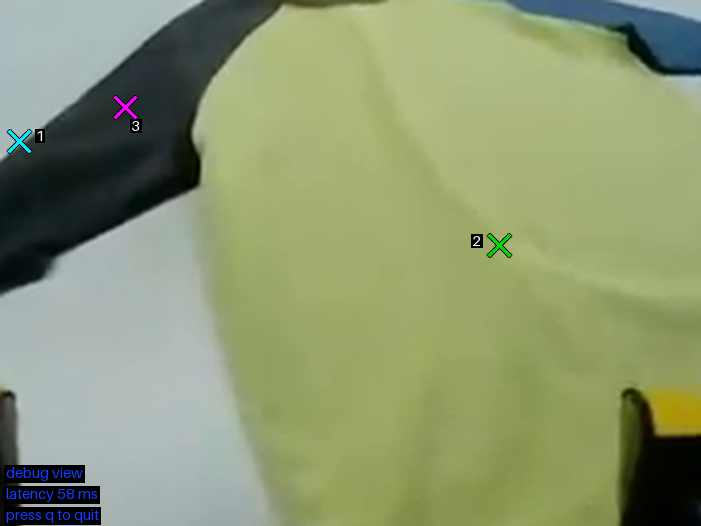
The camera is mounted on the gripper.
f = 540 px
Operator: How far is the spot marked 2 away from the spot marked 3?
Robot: Just about 214 mm.
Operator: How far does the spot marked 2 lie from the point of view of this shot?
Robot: Around 243 mm.
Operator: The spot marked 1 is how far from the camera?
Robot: Looks like 263 mm.
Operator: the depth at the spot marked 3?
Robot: It's roughly 275 mm from the lens.
